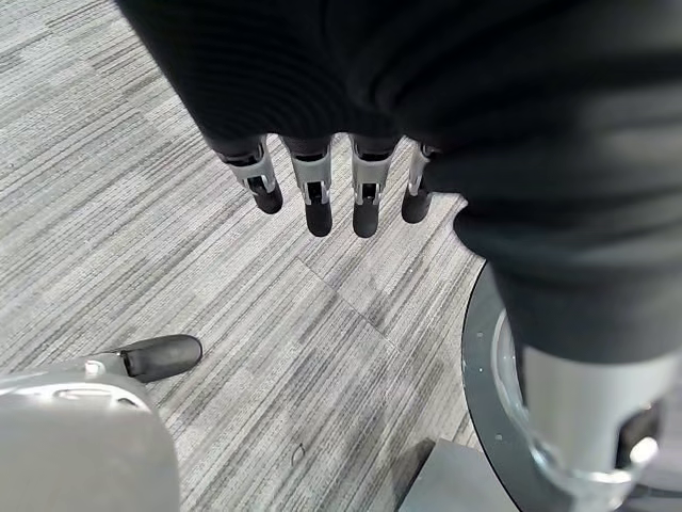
For this image, determine the depth of the surface at 416,443. Answer in m. Answer in JSON.
Answer: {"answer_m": 0.642}
Which is nearest the camera out of the surface at 406,428 and the surface at 46,144? Answer in JSON.
Answer: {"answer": "surface at 46,144"}
What's the range from the camera to the surface at 442,318? Answer in m. Answer in JSON.
Answer: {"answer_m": 0.721}
Between the surface at 82,18 and the surface at 571,134, what's closest to the camera? Answer in JSON.
Answer: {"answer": "surface at 571,134"}
what is distance between the surface at 82,18 and the surface at 571,134
Answer in m. Answer in JSON.
Answer: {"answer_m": 0.808}
What's the distance from my viewpoint to the surface at 42,189? Answer in m. Answer in JSON.
Answer: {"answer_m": 0.488}
What is the Euclidean distance between the surface at 442,318 and the surface at 46,144? Answer in m. Answer in JSON.
Answer: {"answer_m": 0.753}
What is the Euclidean distance between the surface at 406,428 and the surface at 416,443? Answer in m. Answer in JSON.
Answer: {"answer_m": 0.035}
